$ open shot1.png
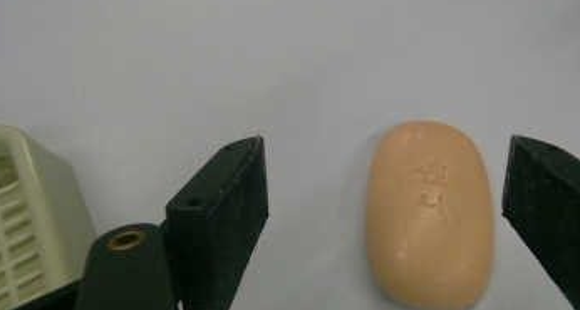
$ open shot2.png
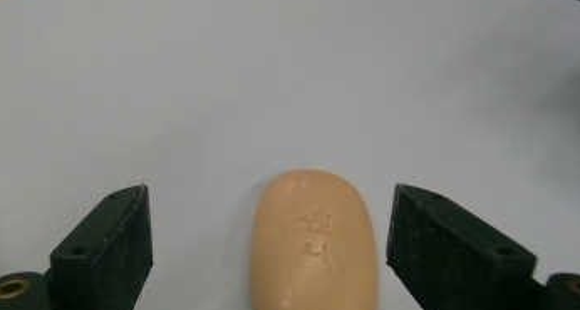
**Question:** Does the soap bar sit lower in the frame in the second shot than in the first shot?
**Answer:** yes

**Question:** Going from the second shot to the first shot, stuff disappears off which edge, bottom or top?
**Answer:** top

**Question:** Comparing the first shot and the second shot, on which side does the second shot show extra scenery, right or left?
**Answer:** right

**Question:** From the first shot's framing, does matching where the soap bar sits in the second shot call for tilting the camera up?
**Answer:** yes

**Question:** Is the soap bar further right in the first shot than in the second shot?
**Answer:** yes

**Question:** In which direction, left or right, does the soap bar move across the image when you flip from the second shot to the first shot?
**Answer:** right

